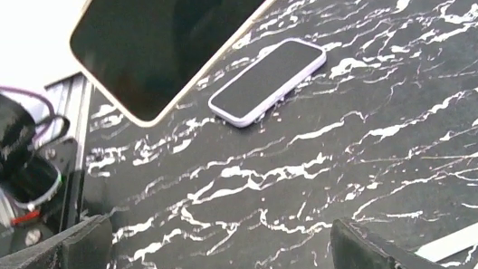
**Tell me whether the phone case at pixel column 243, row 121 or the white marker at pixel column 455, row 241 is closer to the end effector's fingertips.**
Measured against the phone case at pixel column 243, row 121 and the white marker at pixel column 455, row 241, the gripper tips sit closer to the white marker.

